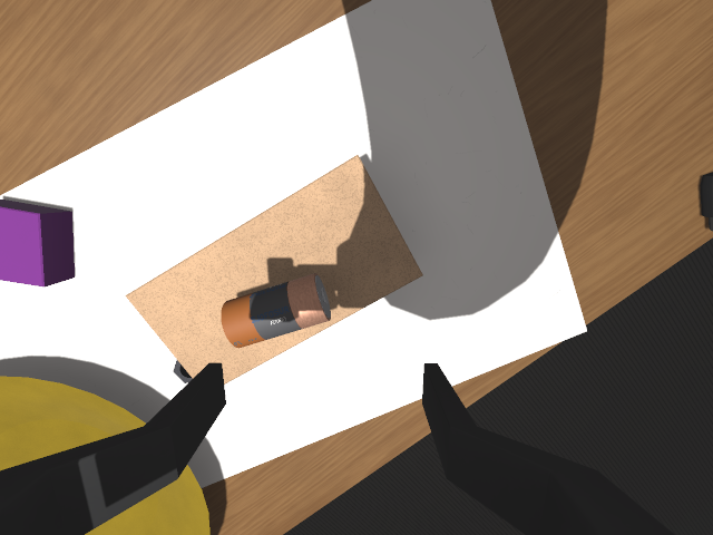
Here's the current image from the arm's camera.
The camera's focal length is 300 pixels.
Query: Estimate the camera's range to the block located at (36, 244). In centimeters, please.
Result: 17.1 cm
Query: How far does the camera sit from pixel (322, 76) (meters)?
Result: 0.173 m
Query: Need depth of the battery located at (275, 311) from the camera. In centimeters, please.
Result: 14.8 cm
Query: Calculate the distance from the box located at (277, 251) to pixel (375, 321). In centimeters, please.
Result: 8.5 cm
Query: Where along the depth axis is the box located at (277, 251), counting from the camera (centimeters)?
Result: 16.6 cm
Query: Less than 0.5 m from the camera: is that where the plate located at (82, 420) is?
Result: yes
